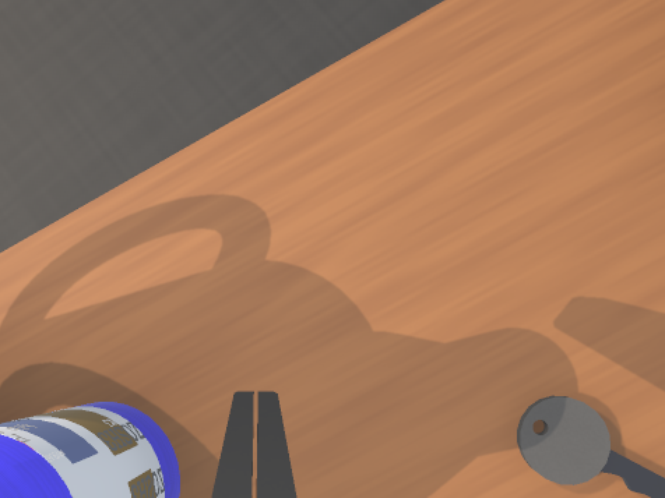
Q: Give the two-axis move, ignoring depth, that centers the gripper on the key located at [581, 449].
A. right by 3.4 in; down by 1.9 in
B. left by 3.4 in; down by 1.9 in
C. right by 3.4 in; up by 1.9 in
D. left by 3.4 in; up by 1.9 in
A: A
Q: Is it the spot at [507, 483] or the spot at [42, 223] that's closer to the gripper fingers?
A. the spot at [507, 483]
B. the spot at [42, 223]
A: A
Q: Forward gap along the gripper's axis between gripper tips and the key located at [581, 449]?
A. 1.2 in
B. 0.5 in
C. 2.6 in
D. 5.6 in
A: A
